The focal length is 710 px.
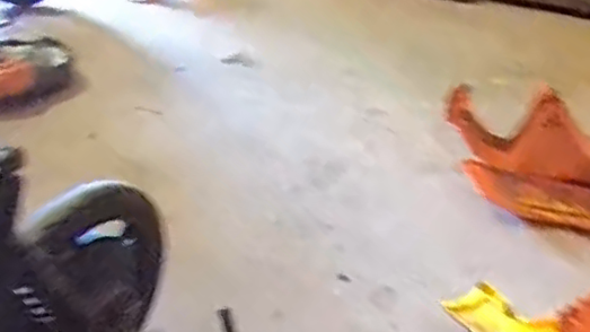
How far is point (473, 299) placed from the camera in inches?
48.55

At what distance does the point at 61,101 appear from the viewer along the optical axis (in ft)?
6.02

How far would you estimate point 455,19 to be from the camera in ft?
7.74

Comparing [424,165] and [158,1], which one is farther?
[158,1]

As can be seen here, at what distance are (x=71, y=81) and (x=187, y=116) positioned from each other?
13.39 inches

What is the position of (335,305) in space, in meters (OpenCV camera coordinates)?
(0.069, 0.237, 1.226)

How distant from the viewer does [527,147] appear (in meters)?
1.56

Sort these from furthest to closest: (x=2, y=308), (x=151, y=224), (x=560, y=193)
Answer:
1. (x=560, y=193)
2. (x=151, y=224)
3. (x=2, y=308)

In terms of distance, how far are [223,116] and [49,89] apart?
467 millimetres

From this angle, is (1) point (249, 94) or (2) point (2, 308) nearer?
(2) point (2, 308)

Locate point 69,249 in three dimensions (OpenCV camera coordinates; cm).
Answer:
(-29.7, 10.9, 93.3)

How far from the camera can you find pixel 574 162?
151.8 centimetres

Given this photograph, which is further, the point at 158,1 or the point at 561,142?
the point at 158,1

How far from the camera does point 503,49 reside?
2.38m

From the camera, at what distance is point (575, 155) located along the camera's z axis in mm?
1520

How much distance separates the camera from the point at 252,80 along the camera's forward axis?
1918 millimetres

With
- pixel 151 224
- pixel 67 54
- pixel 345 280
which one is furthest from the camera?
pixel 67 54

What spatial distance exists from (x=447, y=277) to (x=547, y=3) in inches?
53.91

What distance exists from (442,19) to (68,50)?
1190 mm

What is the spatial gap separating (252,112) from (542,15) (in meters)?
1.12

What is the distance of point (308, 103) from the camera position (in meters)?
1.90

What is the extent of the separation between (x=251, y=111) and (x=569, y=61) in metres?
1.16

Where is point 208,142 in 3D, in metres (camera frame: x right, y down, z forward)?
(-0.213, -0.057, 1.747)
